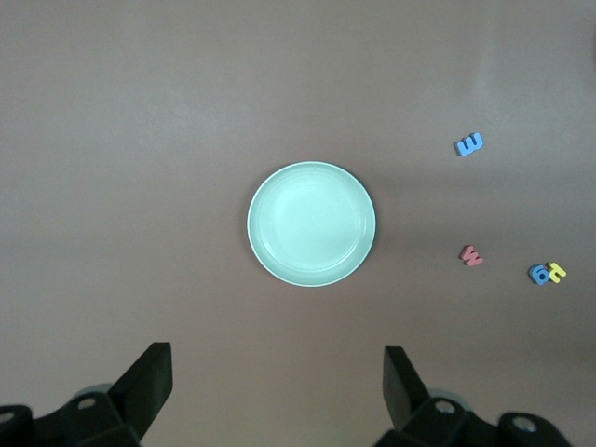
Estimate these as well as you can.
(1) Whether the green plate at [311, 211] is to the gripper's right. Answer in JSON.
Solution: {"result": true}
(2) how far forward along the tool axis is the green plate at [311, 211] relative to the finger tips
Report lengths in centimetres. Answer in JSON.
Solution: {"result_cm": 42}
